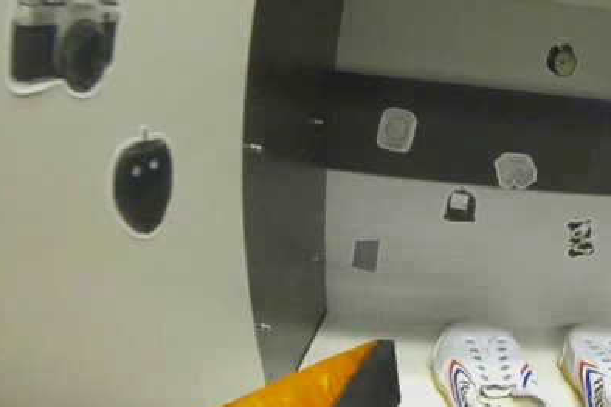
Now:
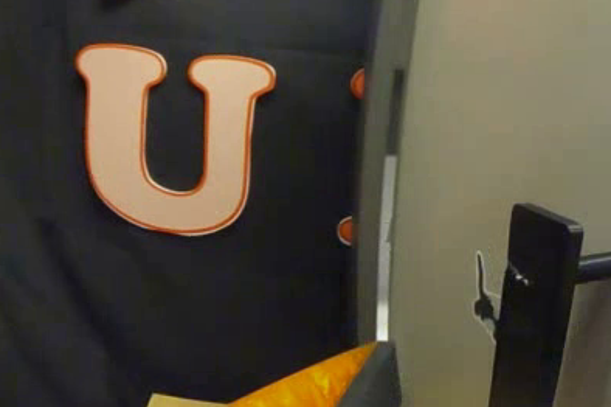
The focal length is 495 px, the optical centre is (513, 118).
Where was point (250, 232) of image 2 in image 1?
hidden
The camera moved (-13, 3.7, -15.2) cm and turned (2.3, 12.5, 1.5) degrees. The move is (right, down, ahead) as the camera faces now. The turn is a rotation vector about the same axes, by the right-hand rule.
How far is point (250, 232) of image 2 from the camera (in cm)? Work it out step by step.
Match in image 1: hidden, so can't triangulate
Depth by eye ~ 68.2 cm
